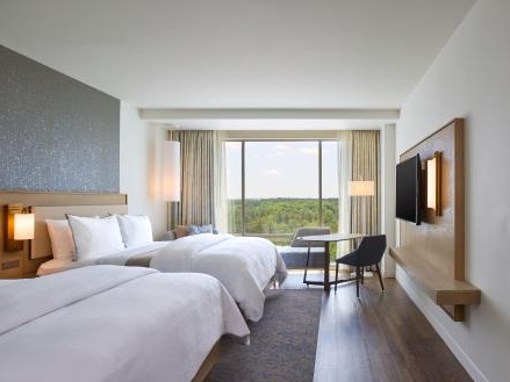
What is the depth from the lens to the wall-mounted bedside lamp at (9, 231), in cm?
318.6
